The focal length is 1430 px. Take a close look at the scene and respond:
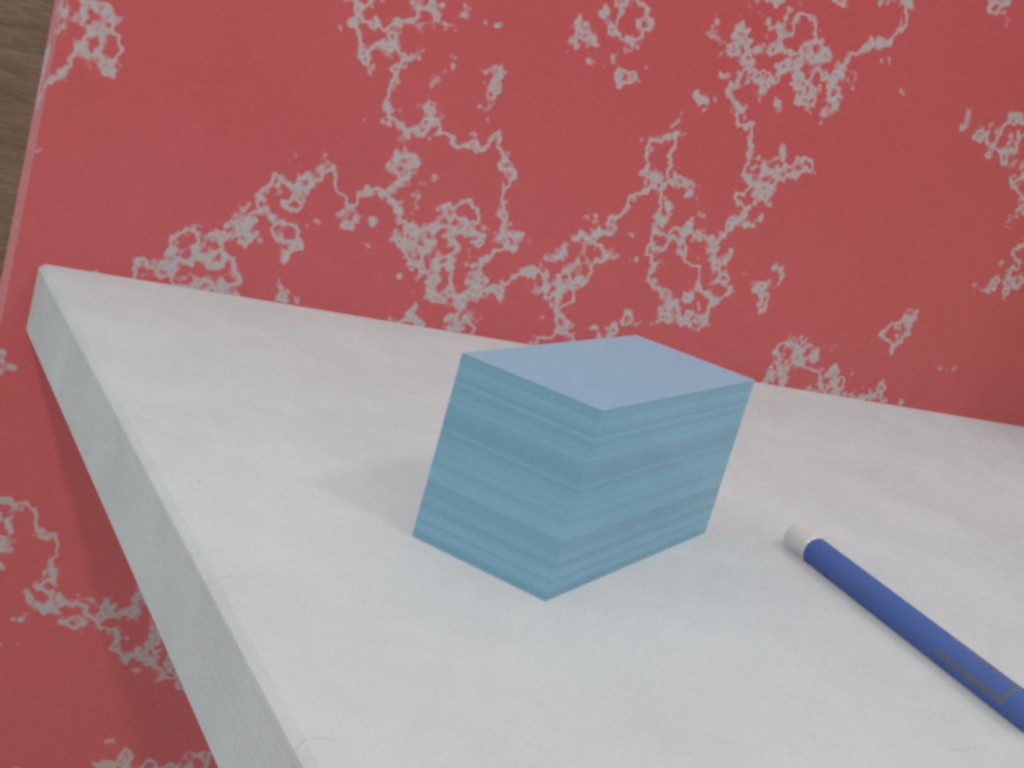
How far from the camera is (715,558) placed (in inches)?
17.45

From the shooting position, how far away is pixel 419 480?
437 millimetres

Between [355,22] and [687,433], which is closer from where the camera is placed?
[687,433]

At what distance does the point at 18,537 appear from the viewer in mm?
603

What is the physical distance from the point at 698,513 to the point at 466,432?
4.20 inches

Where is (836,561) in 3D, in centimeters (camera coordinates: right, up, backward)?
(10.2, -5.6, -44.8)

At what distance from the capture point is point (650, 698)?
1.085ft

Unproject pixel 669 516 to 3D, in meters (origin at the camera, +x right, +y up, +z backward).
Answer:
(0.047, -0.040, -0.430)

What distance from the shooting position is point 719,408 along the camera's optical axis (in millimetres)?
434

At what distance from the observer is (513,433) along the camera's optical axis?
371 millimetres

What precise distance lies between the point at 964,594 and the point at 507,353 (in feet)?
0.63

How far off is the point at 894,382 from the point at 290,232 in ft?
1.17

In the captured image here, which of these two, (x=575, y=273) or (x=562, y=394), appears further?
(x=575, y=273)

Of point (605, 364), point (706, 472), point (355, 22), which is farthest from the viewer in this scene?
point (355, 22)

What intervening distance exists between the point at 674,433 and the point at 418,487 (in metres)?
0.08

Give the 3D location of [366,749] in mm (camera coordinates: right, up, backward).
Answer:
(-28, -70, -273)

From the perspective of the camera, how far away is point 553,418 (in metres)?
0.36

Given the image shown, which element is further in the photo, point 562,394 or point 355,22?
point 355,22

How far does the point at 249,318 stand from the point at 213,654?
27.5cm

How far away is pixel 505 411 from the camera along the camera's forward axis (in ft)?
1.22

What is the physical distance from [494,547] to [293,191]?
273mm

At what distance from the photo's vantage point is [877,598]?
1.401ft

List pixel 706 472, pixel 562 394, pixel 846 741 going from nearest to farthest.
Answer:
pixel 846 741 → pixel 562 394 → pixel 706 472
